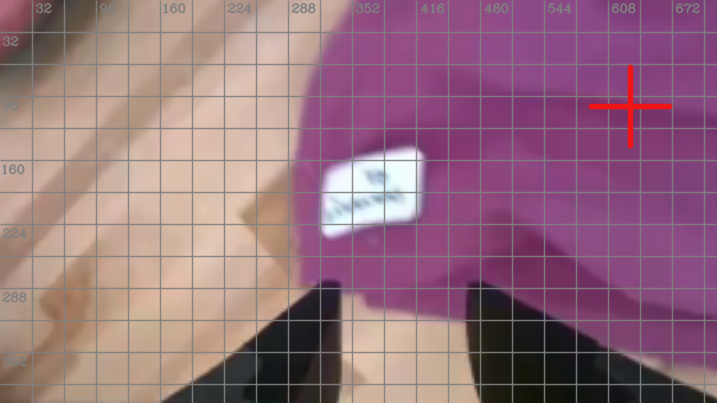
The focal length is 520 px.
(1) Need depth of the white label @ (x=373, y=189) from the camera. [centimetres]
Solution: 23.9
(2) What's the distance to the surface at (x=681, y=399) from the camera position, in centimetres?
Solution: 6.0
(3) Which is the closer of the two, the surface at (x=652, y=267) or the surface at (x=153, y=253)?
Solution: surface at (x=652, y=267)
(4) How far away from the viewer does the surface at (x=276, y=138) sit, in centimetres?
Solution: 25.9
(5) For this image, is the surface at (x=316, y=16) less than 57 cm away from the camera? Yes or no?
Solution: Yes
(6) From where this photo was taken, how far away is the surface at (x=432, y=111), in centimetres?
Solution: 24.0
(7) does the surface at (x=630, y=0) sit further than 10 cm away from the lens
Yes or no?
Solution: Yes
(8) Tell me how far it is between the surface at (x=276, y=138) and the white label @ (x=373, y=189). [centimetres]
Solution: 5.8
